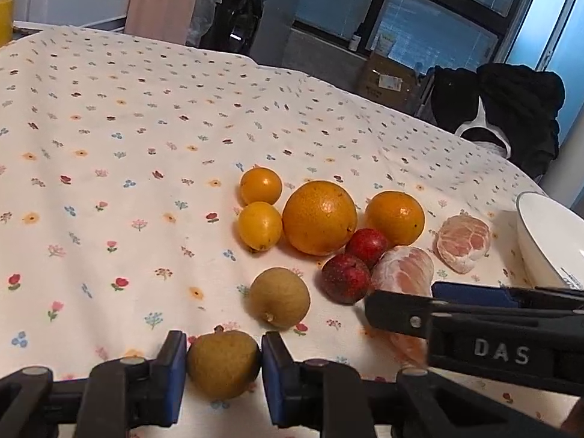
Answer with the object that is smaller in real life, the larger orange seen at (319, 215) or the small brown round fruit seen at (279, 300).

the small brown round fruit

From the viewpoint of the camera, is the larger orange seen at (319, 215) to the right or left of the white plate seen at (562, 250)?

left

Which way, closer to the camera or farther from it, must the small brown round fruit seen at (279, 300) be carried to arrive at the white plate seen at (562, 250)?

farther

